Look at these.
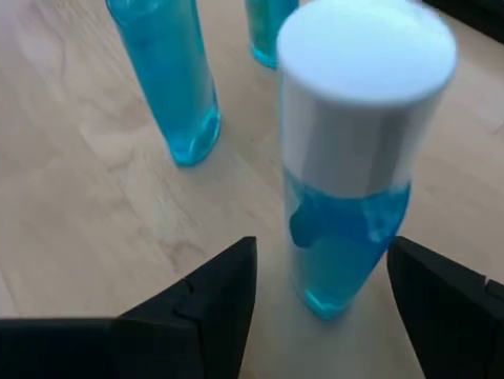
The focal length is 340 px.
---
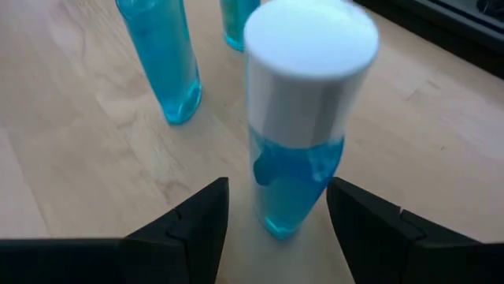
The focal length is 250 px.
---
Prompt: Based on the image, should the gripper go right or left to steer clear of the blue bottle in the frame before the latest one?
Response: right

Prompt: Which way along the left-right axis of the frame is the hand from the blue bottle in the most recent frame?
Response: right

